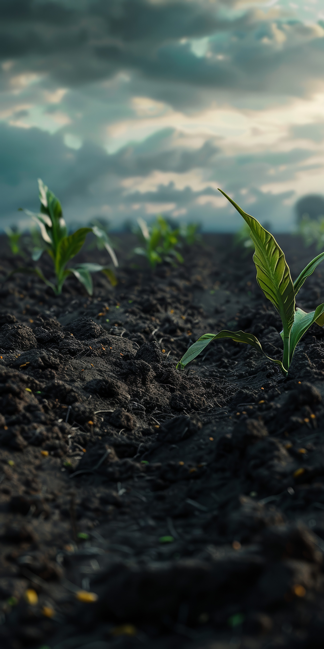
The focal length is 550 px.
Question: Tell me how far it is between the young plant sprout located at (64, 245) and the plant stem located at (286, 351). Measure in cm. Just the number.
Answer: 45.8

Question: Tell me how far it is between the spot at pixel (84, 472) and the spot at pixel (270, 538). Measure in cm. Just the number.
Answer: 17.1

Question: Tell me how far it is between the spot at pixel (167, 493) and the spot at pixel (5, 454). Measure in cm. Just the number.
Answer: 13.0

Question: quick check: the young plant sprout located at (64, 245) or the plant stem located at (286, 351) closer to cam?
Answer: plant stem

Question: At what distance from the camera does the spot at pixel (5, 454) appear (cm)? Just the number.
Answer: 42.8

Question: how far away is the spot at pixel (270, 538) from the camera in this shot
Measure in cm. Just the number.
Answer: 32.0

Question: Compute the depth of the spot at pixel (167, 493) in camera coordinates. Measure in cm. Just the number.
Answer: 41.8

